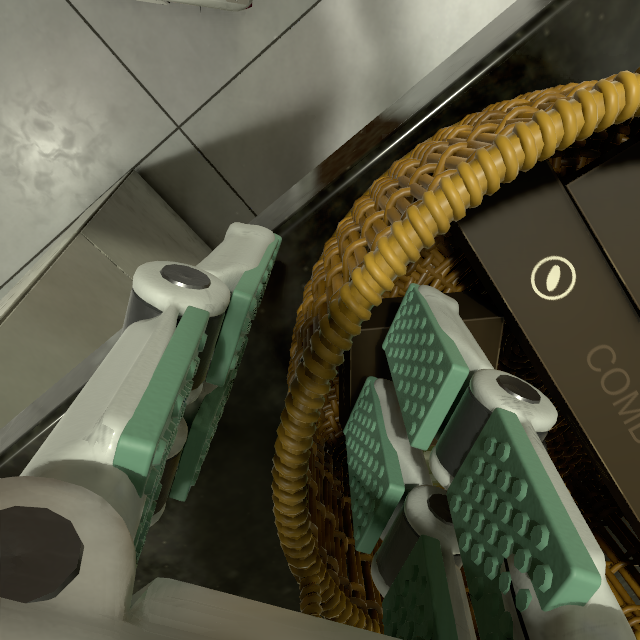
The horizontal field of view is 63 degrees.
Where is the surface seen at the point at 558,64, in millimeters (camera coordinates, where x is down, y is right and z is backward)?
(-77, 72, -157)

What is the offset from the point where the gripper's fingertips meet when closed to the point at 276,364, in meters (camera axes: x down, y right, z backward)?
(0.004, -0.014, -0.062)

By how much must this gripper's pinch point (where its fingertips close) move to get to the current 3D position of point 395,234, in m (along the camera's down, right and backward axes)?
(-0.029, 0.016, 0.027)

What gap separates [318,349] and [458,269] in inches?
3.42

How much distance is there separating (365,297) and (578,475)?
0.185 m

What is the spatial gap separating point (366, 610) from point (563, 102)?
152 millimetres

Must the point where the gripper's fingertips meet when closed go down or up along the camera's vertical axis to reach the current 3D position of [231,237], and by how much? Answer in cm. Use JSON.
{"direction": "up", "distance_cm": 3.2}

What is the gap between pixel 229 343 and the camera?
0.311 ft

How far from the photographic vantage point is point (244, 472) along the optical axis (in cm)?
21.1

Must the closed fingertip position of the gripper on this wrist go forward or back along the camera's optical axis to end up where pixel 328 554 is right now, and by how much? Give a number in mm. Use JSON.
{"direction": "forward", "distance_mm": 33}

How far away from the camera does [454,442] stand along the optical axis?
0.095 metres

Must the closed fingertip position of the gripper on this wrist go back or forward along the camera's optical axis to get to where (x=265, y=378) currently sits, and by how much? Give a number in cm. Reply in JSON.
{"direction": "forward", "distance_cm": 6.4}

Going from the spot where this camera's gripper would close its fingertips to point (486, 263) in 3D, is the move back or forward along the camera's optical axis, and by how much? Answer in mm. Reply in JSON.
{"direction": "forward", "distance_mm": 22}

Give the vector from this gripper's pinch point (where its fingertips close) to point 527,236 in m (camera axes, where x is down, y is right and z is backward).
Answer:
(-0.037, 0.061, -0.020)

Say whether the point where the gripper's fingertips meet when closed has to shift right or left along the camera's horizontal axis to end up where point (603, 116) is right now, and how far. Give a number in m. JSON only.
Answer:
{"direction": "right", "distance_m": 0.054}

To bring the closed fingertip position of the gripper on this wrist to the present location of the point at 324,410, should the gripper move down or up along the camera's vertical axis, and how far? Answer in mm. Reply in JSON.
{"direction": "down", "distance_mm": 22}

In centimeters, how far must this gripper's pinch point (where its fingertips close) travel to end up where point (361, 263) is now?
3.1

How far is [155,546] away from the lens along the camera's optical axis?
222 millimetres

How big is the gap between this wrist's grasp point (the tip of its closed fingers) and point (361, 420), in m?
0.022

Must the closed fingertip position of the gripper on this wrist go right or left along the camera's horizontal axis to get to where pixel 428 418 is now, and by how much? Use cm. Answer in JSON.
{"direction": "right", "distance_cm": 2.3}
